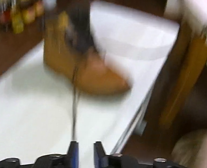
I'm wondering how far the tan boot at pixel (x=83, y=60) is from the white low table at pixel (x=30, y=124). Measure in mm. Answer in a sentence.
distance from the white low table at pixel (x=30, y=124) to the tan boot at pixel (x=83, y=60) is roughly 191 mm
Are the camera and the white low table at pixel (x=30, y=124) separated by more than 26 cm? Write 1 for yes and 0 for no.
1
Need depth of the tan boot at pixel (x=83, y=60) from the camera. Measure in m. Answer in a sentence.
The distance between the lens and the tan boot at pixel (x=83, y=60) is 0.460 m.
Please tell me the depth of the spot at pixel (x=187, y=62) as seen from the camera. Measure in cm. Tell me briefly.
The spot at pixel (x=187, y=62) sits 86.8 cm from the camera.
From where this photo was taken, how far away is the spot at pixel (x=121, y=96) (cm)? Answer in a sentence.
The spot at pixel (x=121, y=96) lies at roughly 47.8 cm from the camera.
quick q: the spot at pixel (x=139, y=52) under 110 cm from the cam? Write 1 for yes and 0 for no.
1
